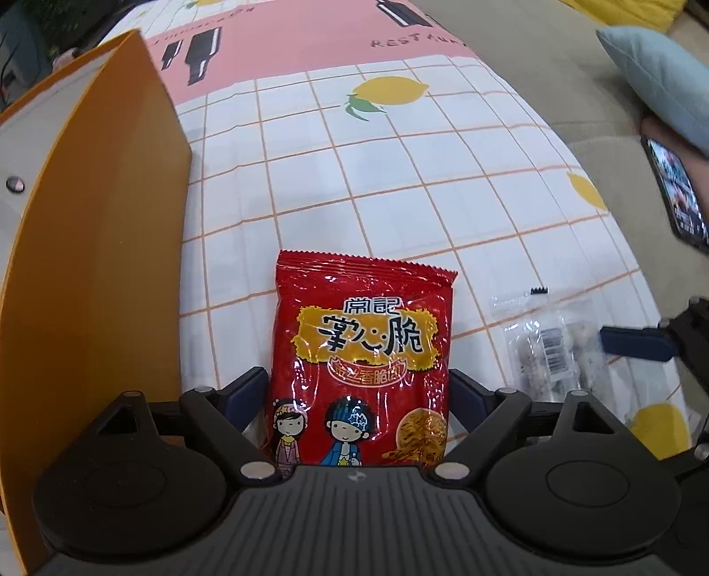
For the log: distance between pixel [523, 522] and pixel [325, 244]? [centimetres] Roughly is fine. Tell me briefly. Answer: The actual distance between pixel [523, 522] and pixel [325, 244] is close to 17 cm.
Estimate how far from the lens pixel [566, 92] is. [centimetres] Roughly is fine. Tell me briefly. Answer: The z-distance from the camera to pixel [566, 92] is 28 cm.
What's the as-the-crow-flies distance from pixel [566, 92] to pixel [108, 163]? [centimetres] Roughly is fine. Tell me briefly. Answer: Pixel [566, 92] and pixel [108, 163] sit about 44 cm from each other.
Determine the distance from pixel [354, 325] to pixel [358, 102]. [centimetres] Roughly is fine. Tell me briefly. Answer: The direct distance between pixel [354, 325] and pixel [358, 102] works out to 20 cm.
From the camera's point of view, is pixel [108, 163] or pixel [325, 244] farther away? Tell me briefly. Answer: Between pixel [108, 163] and pixel [325, 244], the one that lies farther from the camera is pixel [325, 244].
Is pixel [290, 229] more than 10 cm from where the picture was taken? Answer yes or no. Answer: Yes.
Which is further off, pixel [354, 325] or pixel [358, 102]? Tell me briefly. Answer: Checking pixel [354, 325] against pixel [358, 102], the farther from the camera turns out to be pixel [358, 102].
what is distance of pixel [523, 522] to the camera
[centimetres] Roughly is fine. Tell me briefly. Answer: The depth of pixel [523, 522] is 4 cm.
